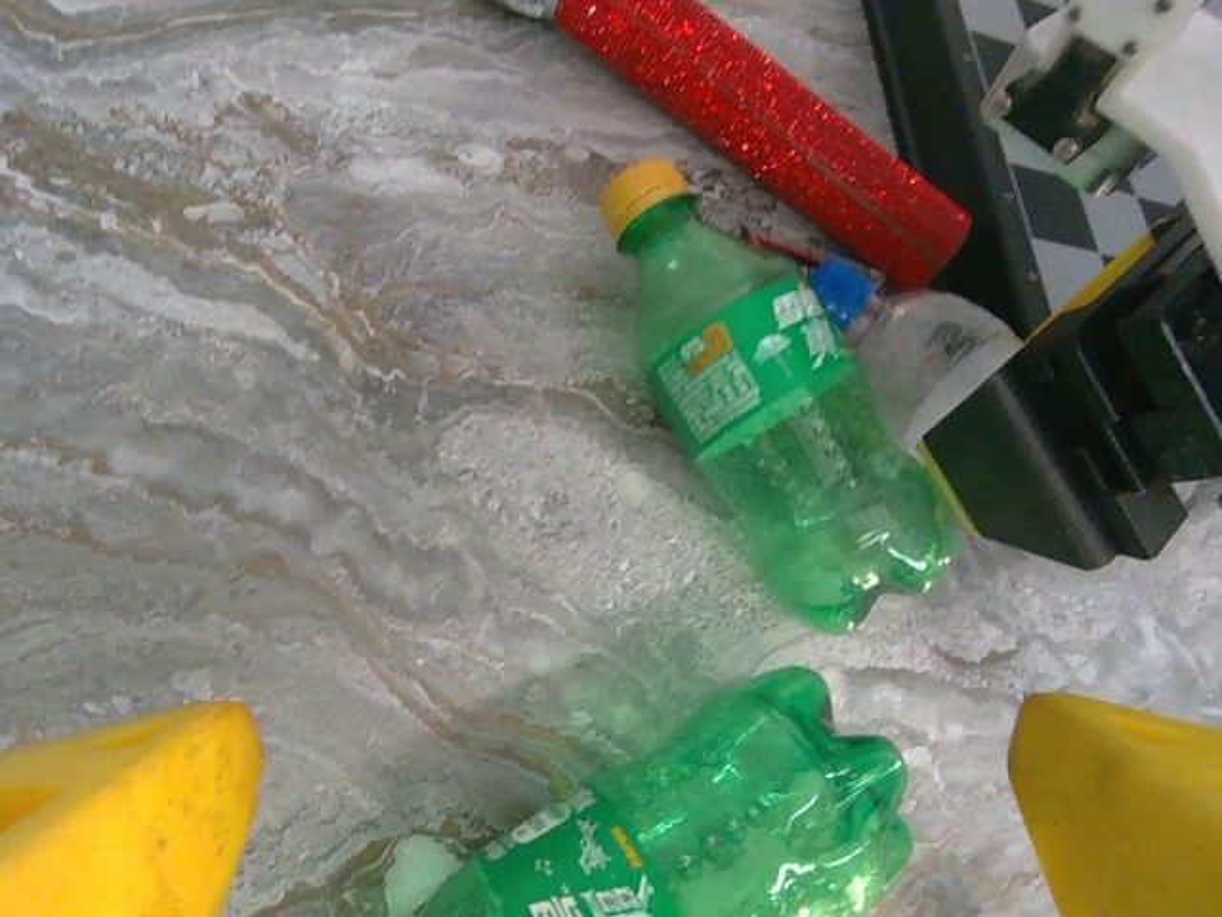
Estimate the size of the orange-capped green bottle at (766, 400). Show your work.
Actual span ≈ 15.6 cm
Edge pixels: (624, 170), (886, 592)
Span in pixels = √((886 - 624)² + (592 - 170)²) = 497 px
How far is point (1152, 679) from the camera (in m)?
0.304
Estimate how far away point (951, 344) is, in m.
0.252
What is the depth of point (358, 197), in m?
0.253
